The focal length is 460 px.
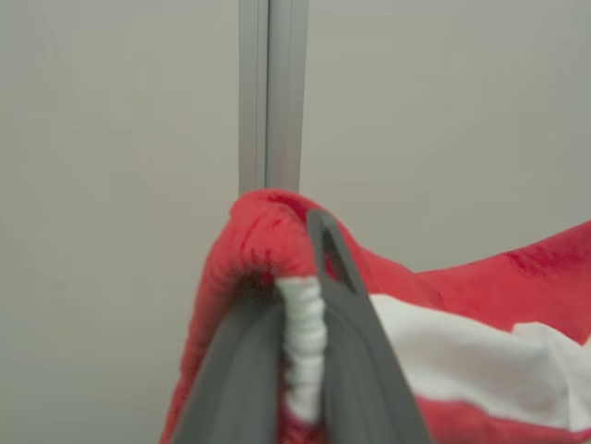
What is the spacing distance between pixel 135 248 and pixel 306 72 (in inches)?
8.82

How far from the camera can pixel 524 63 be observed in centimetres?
53.7

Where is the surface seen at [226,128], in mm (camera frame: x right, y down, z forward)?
(-61, -83, 404)

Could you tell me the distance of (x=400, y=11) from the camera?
0.444 m

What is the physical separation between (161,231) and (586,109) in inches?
23.48

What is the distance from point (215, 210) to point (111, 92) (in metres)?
0.134

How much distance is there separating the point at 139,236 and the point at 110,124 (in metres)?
0.099

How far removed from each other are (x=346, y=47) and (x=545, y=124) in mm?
328

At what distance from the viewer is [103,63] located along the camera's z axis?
34.6 centimetres

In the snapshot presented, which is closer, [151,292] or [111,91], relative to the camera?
[111,91]

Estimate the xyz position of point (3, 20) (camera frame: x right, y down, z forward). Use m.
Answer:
(-0.204, -0.141, 0.311)

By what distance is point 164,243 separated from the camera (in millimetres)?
411

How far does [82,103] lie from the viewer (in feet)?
1.143

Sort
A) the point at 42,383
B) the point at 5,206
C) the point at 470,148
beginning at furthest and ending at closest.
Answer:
the point at 470,148 → the point at 42,383 → the point at 5,206

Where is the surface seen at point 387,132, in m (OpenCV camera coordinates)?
(0.101, -0.096, 0.481)

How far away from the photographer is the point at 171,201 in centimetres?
40.2

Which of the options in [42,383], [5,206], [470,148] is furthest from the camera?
[470,148]

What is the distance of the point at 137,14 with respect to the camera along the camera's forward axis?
0.346 metres

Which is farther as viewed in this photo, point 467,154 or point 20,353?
point 467,154

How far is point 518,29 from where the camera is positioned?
515 mm

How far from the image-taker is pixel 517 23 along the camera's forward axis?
51.1 centimetres

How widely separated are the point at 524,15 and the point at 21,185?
553mm

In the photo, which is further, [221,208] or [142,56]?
[221,208]
